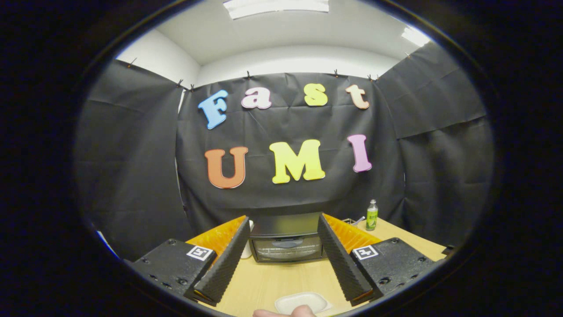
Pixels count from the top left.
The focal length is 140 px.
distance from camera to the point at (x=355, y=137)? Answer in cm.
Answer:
94.2
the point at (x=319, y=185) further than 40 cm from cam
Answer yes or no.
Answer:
Yes.
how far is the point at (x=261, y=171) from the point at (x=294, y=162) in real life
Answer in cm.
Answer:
22.1
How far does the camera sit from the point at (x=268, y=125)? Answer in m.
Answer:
0.977
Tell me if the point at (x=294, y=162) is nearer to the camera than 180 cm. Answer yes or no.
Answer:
Yes.
